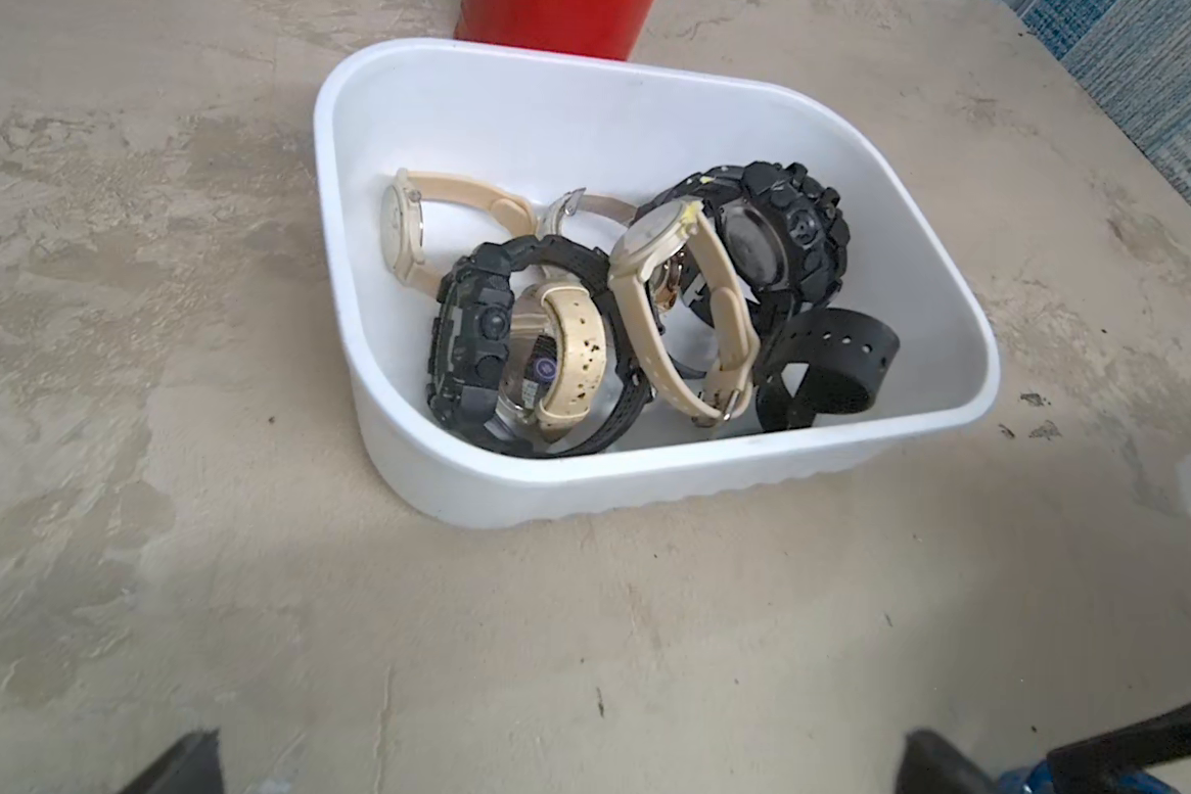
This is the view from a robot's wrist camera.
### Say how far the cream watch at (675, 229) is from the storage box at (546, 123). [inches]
~3.2 in

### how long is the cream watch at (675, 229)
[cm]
~7.2 cm

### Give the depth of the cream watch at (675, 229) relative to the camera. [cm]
~22.7 cm

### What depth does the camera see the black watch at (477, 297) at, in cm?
~20.7 cm

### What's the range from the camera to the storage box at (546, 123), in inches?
~10.9 in

